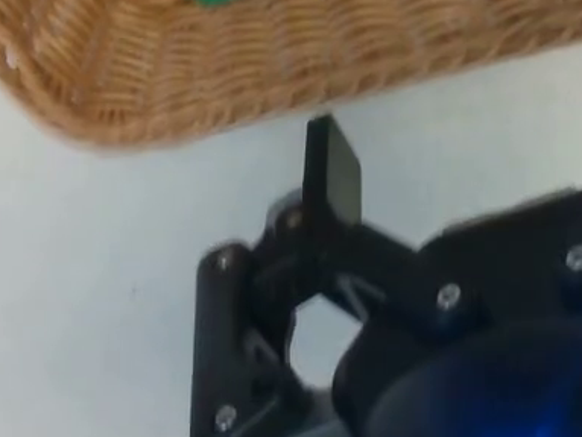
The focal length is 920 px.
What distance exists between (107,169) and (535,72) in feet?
0.650

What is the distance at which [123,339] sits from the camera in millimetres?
508

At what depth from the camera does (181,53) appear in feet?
1.146

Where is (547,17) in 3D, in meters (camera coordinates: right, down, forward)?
(0.084, -0.066, 0.297)

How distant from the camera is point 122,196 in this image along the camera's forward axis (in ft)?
1.455

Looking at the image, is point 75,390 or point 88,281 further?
point 75,390

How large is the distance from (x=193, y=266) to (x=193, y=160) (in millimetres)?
66

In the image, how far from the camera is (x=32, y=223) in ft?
1.512

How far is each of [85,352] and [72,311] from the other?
3.1 cm

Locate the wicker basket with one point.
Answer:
(105, 46)

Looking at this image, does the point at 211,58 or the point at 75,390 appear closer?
the point at 211,58

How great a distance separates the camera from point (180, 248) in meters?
0.461

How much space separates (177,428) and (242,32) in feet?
0.941

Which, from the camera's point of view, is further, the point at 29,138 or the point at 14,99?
the point at 29,138

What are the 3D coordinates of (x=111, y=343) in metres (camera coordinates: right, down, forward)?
(-0.096, 0.067, 0.510)

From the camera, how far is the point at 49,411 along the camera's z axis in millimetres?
553

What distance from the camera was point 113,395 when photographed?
538mm

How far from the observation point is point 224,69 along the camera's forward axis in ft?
1.101
